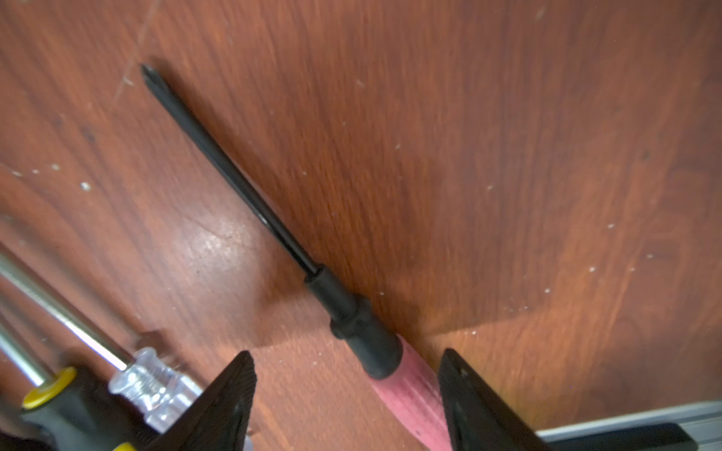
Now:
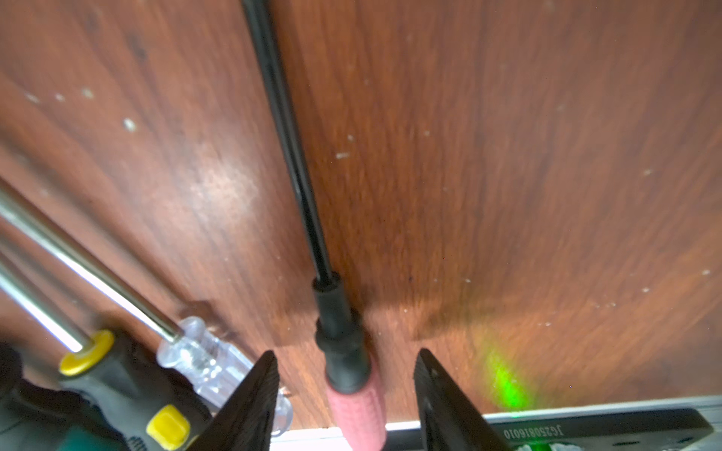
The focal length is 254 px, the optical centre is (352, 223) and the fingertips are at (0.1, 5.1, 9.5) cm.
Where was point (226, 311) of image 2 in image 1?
[176, 340]
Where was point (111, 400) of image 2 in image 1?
[68, 435]
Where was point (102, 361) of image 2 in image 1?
[61, 393]
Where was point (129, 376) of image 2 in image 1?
[87, 410]
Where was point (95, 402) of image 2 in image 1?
[53, 437]
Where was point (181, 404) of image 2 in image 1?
[138, 443]
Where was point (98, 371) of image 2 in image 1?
[56, 404]
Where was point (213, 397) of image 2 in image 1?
[160, 425]
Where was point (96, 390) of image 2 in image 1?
[54, 424]
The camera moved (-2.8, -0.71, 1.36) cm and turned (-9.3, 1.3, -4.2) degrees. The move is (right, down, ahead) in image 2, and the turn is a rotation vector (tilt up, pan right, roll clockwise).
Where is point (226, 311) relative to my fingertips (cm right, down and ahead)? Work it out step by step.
Same point in image 1: (176, 340)
Lens distortion: small
Corrected for the turn = (176, 340) rotated by (9.3, -1.3, 4.2) degrees = (171, 282)
Shift in x = 171 - 226 = -55 px
Pixels from centre = 171 - 352 = -181 px
Depth = (focal length × move right - pixels from centre × move ahead) / shift = (254 × (-2.8) - (-181) × 1.36) / (-55) = (-711.2 - (-246.16)) / (-55) = -465.04 / (-55) = 8.5 cm
Right of the camera ≈ -4.2 cm
Down from the camera ≈ 2.7 cm
Offset = (right, down, depth) - fingertips = (-4.2, 2.7, 8.5) - (0.1, 5.1, 9.5) = (-4.3, -2.4, -1.0) cm
Would the fingertips close on that exact spot? no
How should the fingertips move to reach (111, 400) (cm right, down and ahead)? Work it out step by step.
Same point in image 1: (68, 435)
Lens distortion: small
Corrected for the turn = (68, 435) rotated by (9.3, -1.3, 4.2) degrees = (73, 358)
Shift in y = 358 - 400 = -42 px
Pixels from centre = 358 - 223 = 135 px
Depth = (focal length × move down - pixels from centre × move ahead) / shift = (254 × (-0.71) - 135 × 1.36) / (-42) = (-180.34 - 183.6) / (-42) = -363.94 / (-42) = 8.7 cm
Right of the camera ≈ -8.3 cm
Down from the camera ≈ 5.7 cm
Offset = (right, down, depth) - fingertips = (-8.3, 5.7, 8.7) - (0.1, 5.1, 9.5) = (-8.4, 0.6, -0.8) cm
Would the fingertips close on that exact spot? no
